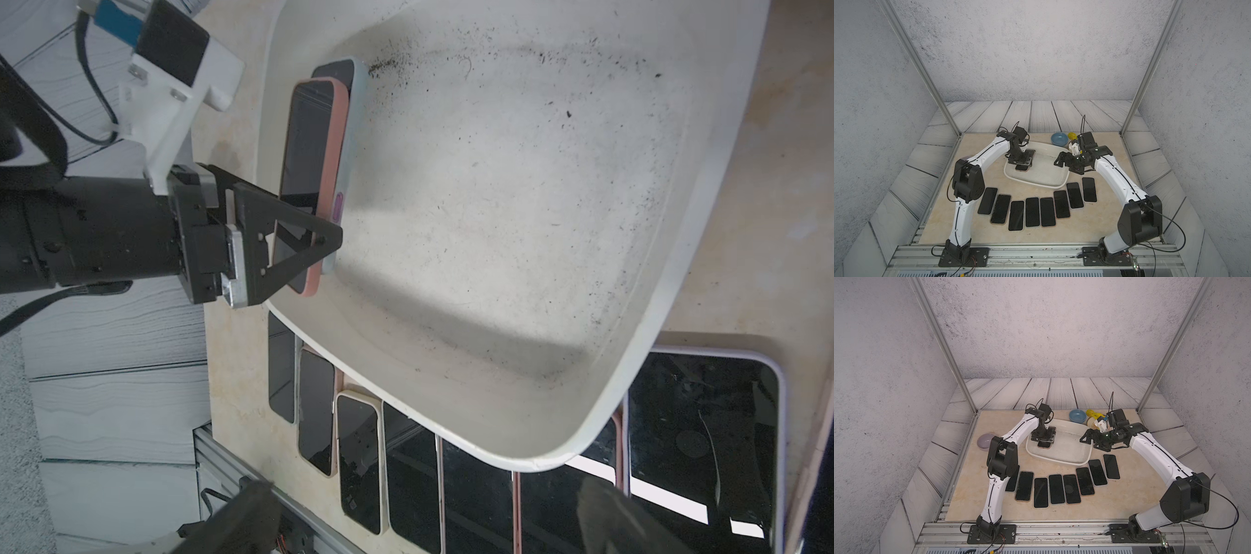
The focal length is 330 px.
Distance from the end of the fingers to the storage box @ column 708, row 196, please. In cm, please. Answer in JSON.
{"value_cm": 15.0}

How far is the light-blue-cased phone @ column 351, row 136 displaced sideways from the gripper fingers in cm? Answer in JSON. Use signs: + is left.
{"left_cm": 6.1}

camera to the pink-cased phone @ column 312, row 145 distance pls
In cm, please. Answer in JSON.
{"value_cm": 24.8}

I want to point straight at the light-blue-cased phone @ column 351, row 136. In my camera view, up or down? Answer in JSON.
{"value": "up"}

